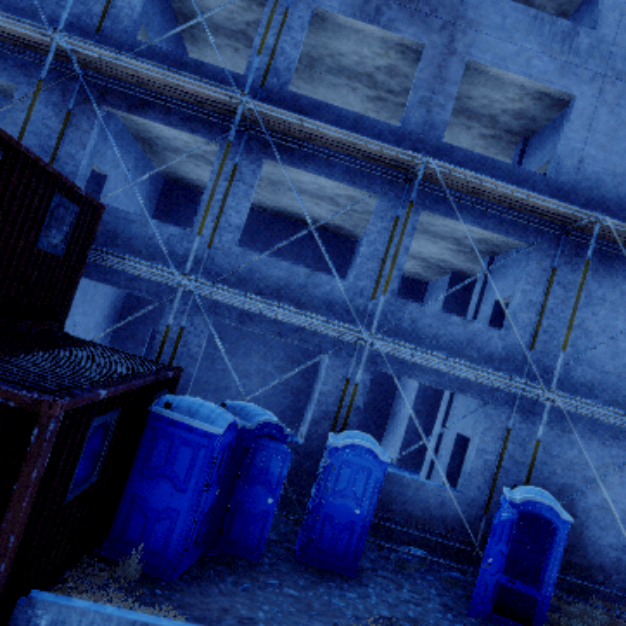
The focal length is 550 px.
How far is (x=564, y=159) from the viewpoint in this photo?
44.7 ft

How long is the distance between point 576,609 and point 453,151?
10.6 meters

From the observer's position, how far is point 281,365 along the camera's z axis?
2099 cm

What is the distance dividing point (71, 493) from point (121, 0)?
472 inches

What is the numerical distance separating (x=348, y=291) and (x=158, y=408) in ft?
20.4

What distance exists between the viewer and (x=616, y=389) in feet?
44.0

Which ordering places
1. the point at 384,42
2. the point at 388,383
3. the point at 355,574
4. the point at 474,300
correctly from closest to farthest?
1. the point at 355,574
2. the point at 384,42
3. the point at 474,300
4. the point at 388,383

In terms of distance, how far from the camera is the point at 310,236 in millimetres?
21283

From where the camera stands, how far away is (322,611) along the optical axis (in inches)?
331

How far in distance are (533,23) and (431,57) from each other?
2797mm

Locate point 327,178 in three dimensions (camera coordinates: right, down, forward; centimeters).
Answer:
(36, -323, 1331)

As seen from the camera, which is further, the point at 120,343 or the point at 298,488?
the point at 120,343

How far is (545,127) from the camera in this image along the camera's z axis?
16.4 m

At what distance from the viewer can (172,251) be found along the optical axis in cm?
1303

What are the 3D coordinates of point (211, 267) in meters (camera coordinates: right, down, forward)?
(-2.37, -1.08, 13.07)

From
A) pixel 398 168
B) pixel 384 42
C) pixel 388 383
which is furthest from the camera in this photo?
pixel 388 383

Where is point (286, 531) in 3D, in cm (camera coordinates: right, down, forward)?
(-54, 450, 1141)

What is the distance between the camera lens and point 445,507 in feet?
42.9

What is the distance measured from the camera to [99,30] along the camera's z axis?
13.0 metres

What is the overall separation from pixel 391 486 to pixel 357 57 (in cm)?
1196

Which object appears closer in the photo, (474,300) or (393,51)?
(393,51)

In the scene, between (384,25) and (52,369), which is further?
(384,25)

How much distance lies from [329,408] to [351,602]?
472 cm
